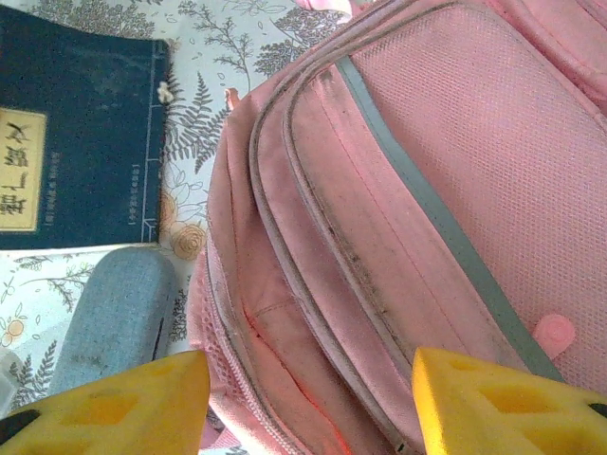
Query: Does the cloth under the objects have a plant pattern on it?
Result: Yes, the cloth is printed with leaves and flowers.
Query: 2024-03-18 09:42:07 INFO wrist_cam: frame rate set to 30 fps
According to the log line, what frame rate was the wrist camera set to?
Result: The wrist camera was set to 30 fps.
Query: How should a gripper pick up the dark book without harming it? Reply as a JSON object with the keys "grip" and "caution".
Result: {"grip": "pinch the closed book firmly across its covers", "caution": "keep it shut so the pages do not bend or tear"}
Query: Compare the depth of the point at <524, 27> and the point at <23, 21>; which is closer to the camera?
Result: The point at <524, 27>.
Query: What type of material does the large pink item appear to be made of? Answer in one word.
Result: Fabric
